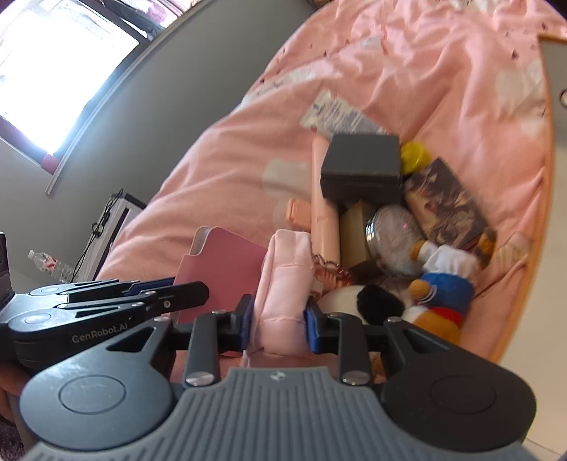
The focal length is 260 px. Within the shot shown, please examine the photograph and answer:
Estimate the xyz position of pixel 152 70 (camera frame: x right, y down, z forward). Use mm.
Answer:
(-676, -895, 1096)

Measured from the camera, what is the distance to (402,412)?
0.043 metres

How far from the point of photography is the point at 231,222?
0.887 feet

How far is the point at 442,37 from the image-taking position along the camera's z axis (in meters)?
0.272

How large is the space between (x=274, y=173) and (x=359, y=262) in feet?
0.468

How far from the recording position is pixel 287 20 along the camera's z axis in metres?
1.474

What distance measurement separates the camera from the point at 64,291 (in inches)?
6.04

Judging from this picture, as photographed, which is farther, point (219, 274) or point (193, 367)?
point (219, 274)

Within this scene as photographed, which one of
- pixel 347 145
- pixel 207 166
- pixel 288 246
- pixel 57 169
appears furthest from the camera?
pixel 57 169

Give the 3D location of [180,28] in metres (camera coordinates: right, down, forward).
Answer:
(-0.566, -1.207, 1.094)

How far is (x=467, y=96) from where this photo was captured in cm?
21.3

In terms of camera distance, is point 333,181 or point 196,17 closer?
point 333,181

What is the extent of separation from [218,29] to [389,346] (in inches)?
70.65

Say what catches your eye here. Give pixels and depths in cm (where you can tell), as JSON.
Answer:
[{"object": "yellow cap", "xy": [414, 155], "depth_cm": 24.3}, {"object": "dark picture book", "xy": [446, 201], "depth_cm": 20.6}, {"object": "pink tube", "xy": [324, 201], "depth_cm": 25.9}, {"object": "water bottle", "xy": [49, 266]}, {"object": "round clock", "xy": [395, 237], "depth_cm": 21.3}, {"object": "pale pink pouch", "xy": [284, 284], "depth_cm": 13.1}]

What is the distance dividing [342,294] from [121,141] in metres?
1.351

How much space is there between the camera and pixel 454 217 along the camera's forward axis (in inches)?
7.80

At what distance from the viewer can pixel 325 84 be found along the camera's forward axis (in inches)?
12.43

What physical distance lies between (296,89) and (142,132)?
116.5cm
